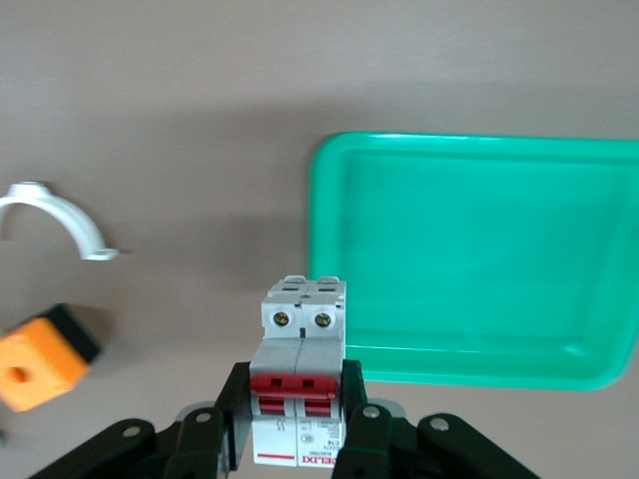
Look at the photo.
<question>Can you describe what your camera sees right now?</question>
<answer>My black gripper fingers are around a white and grey circuit breaker with a red switch bar. Behind it is an empty green tray on a plain greyish surface. To the left are a curved white piece and an orange and black block-like object.</answer>
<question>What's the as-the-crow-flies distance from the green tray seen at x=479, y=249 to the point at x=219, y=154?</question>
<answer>10.8 in</answer>
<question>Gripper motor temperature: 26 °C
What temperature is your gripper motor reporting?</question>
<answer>26 °C</answer>
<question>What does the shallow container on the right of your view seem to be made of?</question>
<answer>It seems to be made of smooth, slightly shiny plastic.</answer>
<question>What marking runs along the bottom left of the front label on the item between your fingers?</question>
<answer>A red line</answer>
